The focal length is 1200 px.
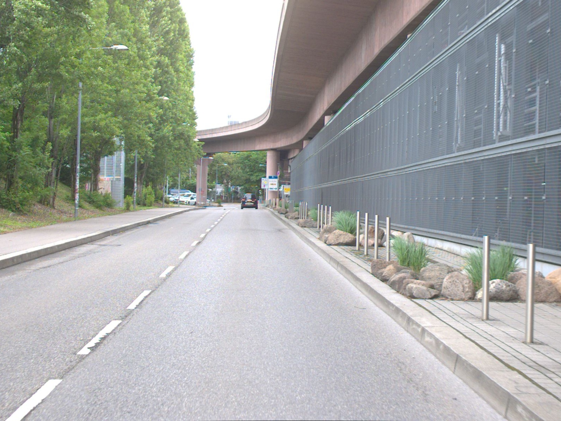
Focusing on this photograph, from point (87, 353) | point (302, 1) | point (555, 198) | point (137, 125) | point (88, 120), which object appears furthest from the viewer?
point (137, 125)

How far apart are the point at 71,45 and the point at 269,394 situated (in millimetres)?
43477

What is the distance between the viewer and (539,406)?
801 cm

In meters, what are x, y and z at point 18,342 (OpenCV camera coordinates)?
(-2.70, 1.35, 12.39)

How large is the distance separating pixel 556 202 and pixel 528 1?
426cm

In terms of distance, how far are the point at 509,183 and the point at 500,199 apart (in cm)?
92

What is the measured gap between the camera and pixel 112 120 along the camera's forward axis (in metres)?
61.9

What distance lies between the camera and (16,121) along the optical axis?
52516 mm

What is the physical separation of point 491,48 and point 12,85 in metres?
24.8

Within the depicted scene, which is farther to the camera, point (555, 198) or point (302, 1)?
point (302, 1)

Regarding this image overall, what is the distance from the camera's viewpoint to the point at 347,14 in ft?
191

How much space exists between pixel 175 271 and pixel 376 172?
2664 cm

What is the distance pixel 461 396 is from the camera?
362 inches

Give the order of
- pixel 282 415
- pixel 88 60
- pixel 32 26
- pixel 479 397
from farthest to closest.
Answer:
pixel 88 60
pixel 32 26
pixel 479 397
pixel 282 415

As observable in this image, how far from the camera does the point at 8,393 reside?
30.4 feet

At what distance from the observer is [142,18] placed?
7202 centimetres

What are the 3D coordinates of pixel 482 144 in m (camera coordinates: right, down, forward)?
(4.25, -1.37, 25.24)

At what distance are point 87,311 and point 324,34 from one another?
52086 mm

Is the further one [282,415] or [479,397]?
[479,397]

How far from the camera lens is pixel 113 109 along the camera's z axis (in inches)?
2514

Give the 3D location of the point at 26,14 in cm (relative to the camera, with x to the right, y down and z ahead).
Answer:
(-825, -632, 3910)

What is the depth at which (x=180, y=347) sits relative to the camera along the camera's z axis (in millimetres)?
12062

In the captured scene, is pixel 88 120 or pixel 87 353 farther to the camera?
pixel 88 120
